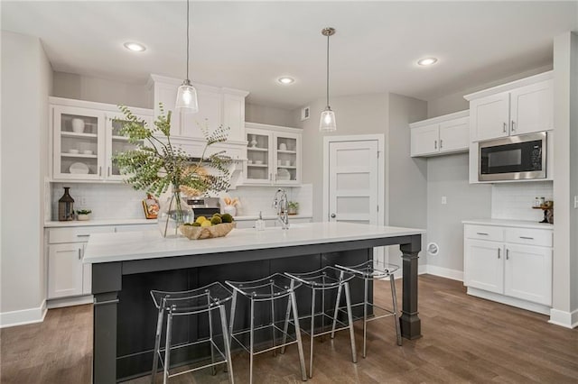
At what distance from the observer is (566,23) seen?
2980 mm

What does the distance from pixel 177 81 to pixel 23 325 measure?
121 inches

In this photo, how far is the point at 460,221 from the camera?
482cm

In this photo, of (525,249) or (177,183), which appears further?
(525,249)

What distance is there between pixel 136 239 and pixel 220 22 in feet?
6.60

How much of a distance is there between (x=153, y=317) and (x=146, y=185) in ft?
2.92

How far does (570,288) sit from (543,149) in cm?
137

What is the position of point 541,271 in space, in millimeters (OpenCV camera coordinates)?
(2524, 799, 3369)

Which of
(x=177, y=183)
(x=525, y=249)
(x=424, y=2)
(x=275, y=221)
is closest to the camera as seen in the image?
(x=177, y=183)

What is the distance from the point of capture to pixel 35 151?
3260 mm

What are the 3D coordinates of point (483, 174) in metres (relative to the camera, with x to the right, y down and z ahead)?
(2.33, -0.21, 4.04)

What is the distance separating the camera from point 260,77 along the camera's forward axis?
4.35 meters

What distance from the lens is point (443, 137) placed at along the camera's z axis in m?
4.65

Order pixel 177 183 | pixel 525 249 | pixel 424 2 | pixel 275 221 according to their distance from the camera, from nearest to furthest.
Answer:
1. pixel 177 183
2. pixel 424 2
3. pixel 525 249
4. pixel 275 221

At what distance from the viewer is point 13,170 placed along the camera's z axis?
316 centimetres

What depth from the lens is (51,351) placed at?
2.63 metres

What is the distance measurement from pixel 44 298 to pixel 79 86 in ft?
8.39

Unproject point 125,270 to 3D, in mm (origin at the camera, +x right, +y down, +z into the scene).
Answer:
(-841, 406, 1729)

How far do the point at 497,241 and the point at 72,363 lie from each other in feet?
13.7

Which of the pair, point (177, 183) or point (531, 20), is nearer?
point (177, 183)

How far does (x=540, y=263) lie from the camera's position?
338 centimetres

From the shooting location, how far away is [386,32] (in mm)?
3170

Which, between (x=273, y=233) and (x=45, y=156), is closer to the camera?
(x=273, y=233)
